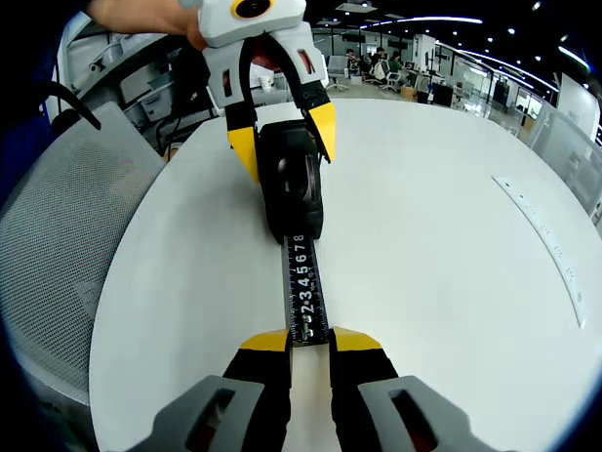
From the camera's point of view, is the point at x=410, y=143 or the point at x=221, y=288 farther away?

The point at x=410, y=143

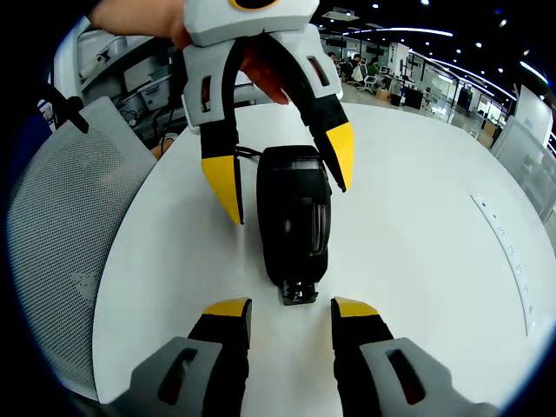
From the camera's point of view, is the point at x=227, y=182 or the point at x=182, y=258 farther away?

The point at x=182, y=258

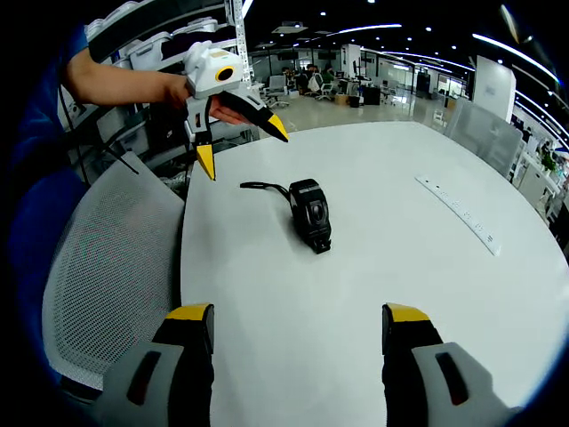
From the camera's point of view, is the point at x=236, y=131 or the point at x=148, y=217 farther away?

The point at x=236, y=131

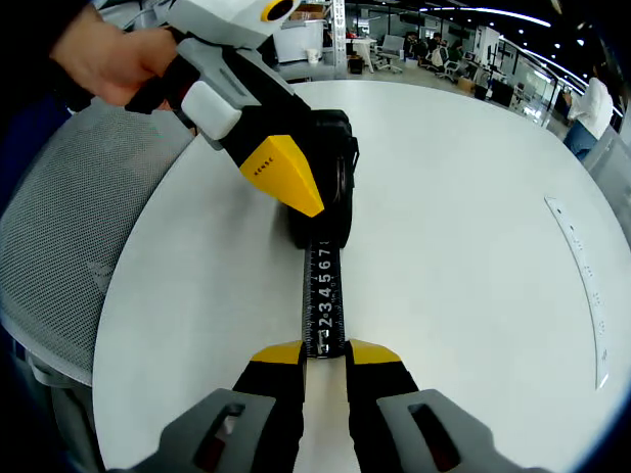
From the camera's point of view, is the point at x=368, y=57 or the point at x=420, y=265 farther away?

The point at x=368, y=57

